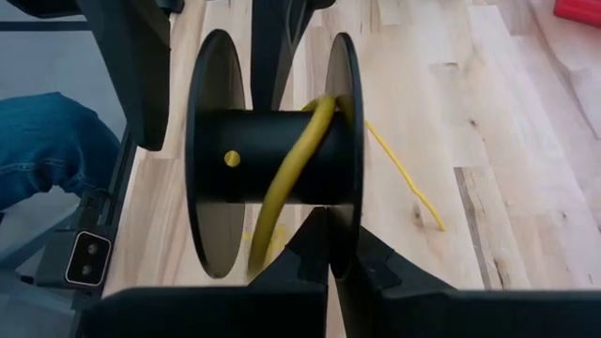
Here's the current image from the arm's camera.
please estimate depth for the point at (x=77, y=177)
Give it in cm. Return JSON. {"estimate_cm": 54.0}
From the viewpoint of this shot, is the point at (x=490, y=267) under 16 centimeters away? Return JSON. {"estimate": false}
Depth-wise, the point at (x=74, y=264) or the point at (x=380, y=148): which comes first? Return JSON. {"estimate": "point at (x=74, y=264)"}
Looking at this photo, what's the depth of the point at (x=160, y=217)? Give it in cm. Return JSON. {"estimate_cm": 32.0}
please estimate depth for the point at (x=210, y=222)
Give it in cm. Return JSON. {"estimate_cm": 9.2}
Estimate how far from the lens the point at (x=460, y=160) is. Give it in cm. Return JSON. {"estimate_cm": 34.4}
